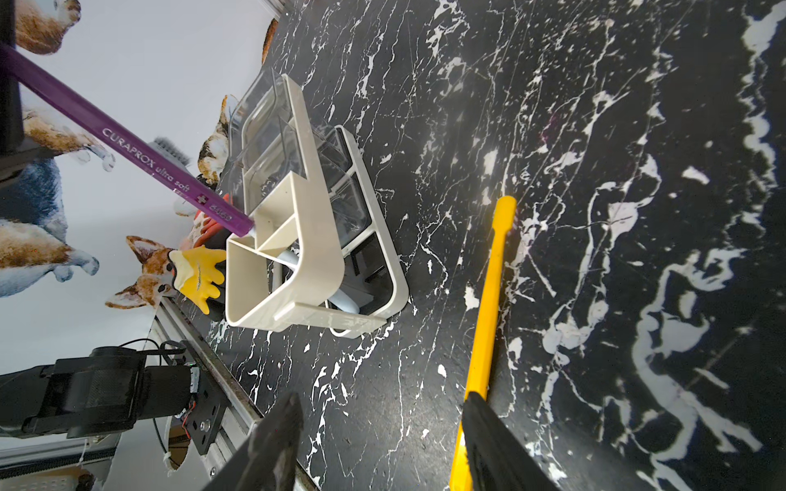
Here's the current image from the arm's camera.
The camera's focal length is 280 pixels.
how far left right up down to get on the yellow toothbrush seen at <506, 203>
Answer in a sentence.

Before approaching the yellow toothbrush seen at <506, 203>, the arm must first move 84 millimeters right and 29 millimeters up.

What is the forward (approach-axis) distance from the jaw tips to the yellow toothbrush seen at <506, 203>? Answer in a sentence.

The approach depth from the fingertips to the yellow toothbrush seen at <506, 203> is about 119 millimeters.

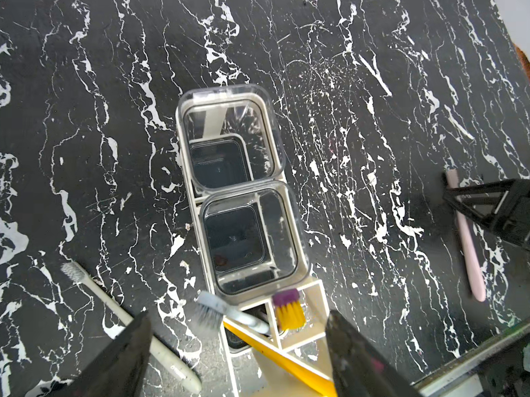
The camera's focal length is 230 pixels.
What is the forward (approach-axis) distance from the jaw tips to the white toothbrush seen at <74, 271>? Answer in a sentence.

The approach depth from the fingertips to the white toothbrush seen at <74, 271> is about 104 millimeters.

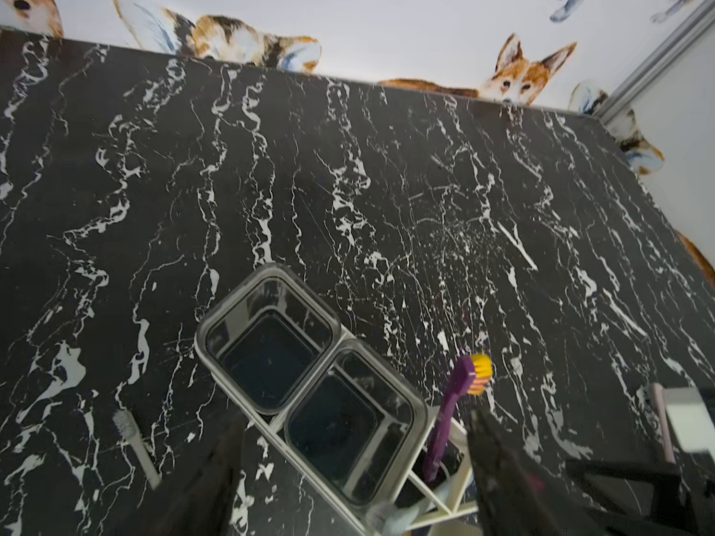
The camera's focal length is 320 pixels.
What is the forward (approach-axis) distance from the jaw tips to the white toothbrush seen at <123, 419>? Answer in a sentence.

The approach depth from the fingertips to the white toothbrush seen at <123, 419> is about 101 millimeters.

